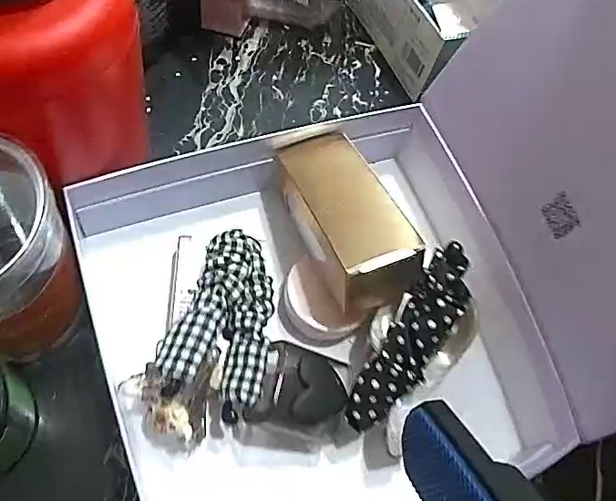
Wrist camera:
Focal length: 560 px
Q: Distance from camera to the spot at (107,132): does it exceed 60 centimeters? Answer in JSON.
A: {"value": false}
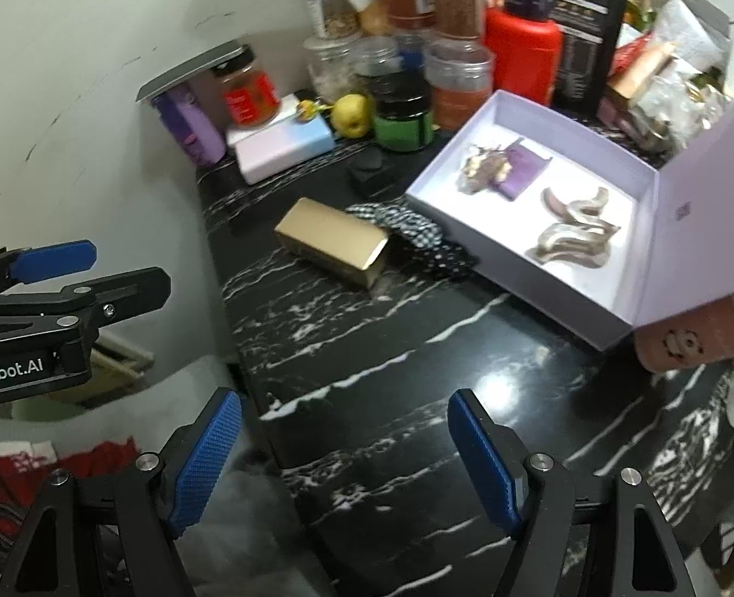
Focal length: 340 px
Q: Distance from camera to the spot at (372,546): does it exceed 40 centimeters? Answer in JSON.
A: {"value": false}
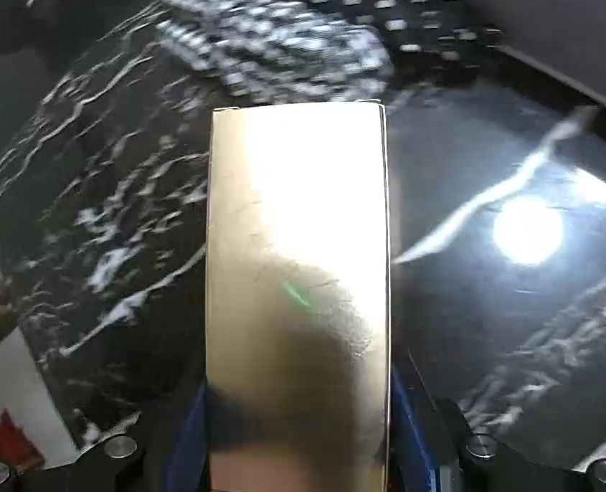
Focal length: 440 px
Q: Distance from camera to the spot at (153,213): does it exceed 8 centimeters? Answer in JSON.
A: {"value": true}
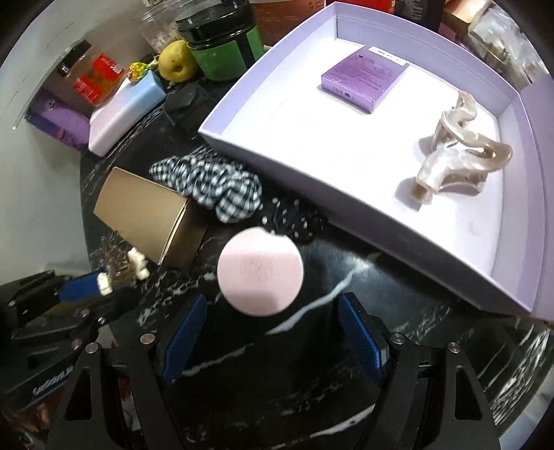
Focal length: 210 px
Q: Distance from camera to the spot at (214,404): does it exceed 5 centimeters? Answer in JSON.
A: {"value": true}
